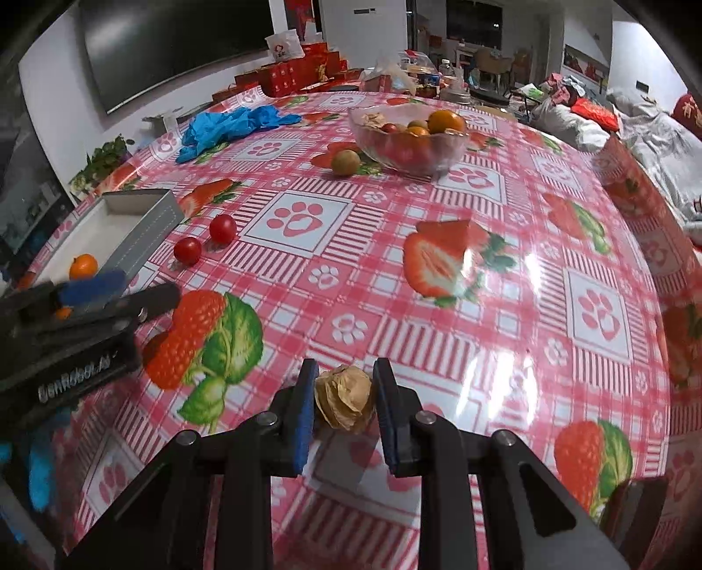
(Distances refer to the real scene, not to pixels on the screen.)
distance from the spot at pixel 452,298 to the spot at pixel 542,372 is roughly 2.8 inches
The real-world distance between the spot at pixel 454,382 and the spot at pixel 306,424 is approximately 3.1 inches.
The depth of the spot at pixel 454,382 is 4.9 inches.
The camera's distance to the spot at pixel 179,251 comes out to 6.9 inches.
